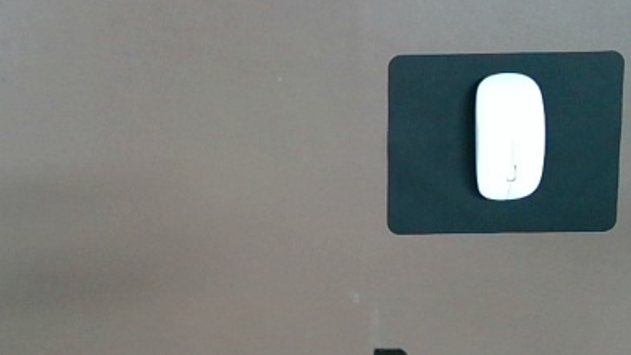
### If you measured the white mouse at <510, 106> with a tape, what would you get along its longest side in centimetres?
roughly 10.9 centimeters

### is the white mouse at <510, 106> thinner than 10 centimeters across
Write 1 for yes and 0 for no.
1

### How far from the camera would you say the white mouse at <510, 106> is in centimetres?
roughly 53.9 centimeters

